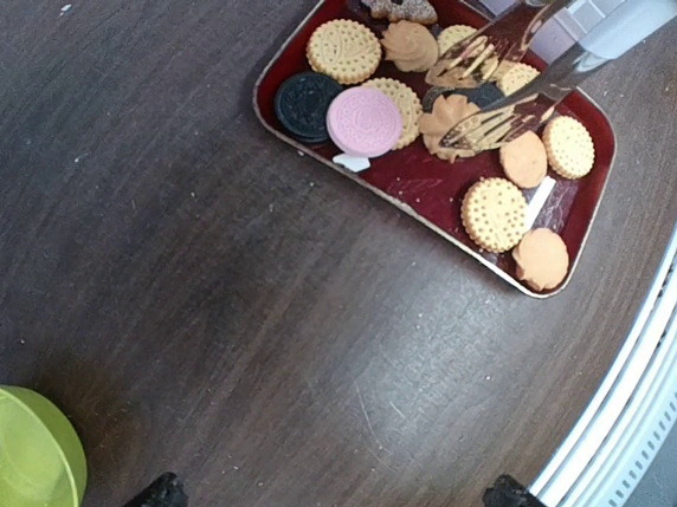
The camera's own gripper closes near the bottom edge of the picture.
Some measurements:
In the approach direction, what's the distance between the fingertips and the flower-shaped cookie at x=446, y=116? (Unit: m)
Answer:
around 0.186 meters
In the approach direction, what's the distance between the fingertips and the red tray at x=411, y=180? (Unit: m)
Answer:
around 0.187 meters
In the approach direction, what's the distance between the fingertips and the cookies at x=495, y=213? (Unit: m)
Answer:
around 0.175 meters
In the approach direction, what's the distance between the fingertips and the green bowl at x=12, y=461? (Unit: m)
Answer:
around 0.073 meters
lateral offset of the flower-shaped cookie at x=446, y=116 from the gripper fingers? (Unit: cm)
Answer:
right: 6.8 centimeters
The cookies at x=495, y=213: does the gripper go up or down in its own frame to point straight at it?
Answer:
up
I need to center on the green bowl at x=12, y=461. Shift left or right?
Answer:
left
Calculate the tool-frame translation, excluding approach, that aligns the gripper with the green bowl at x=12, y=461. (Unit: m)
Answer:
left: 0.232 meters and down: 0.107 meters
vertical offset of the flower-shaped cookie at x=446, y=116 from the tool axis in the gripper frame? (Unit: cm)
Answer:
up: 9.6 centimeters
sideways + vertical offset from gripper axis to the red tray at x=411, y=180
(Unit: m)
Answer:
right: 0.047 meters and up: 0.054 meters
